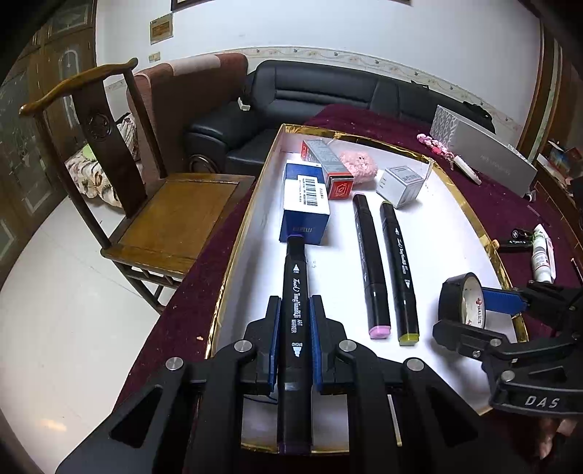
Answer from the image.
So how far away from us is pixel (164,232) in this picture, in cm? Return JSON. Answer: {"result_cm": 53.7}
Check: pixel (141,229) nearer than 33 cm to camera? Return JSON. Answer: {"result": false}
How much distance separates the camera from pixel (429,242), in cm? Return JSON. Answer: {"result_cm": 19.6}
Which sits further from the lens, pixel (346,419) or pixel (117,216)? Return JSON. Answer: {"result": "pixel (117,216)"}
